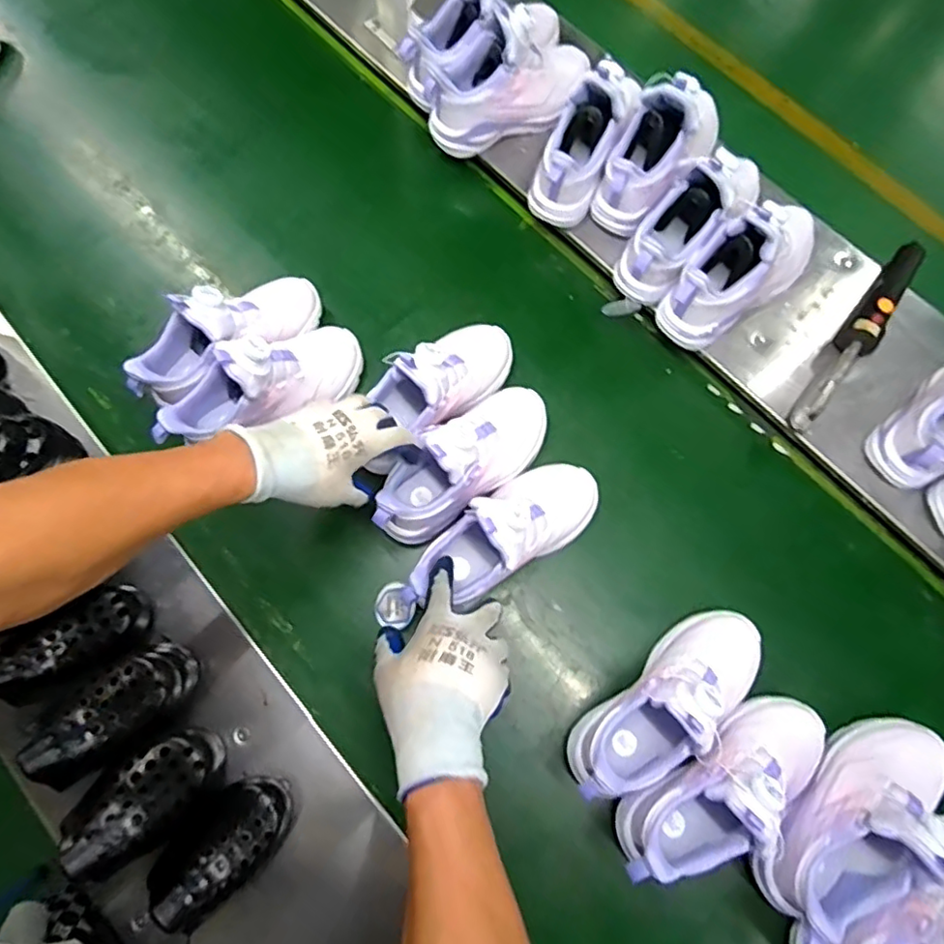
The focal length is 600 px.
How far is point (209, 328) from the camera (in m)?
0.604
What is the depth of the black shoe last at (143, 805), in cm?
50.2
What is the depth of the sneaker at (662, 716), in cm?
55.3
